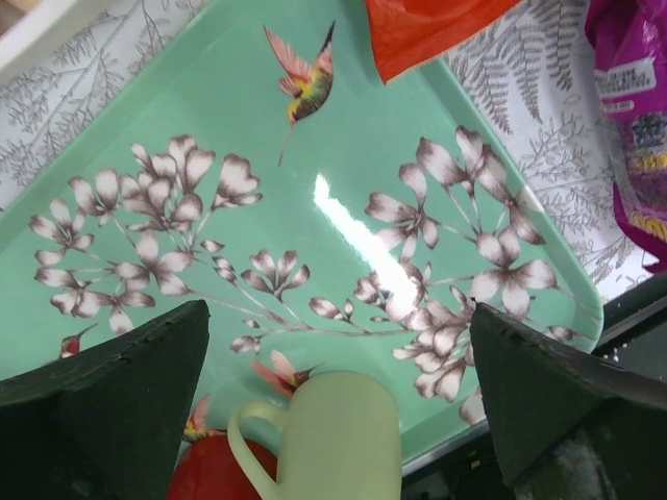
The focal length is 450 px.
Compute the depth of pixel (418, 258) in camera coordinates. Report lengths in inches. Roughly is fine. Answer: Roughly 11 in
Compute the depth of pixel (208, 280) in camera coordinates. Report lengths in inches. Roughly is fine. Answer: Roughly 12 in
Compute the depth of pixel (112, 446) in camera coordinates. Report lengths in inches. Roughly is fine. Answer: Roughly 4 in
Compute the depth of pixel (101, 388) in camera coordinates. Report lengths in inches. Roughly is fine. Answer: Roughly 3 in
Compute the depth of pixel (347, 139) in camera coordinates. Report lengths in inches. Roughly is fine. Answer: Roughly 10 in
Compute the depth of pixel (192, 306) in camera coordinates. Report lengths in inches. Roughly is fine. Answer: Roughly 5 in
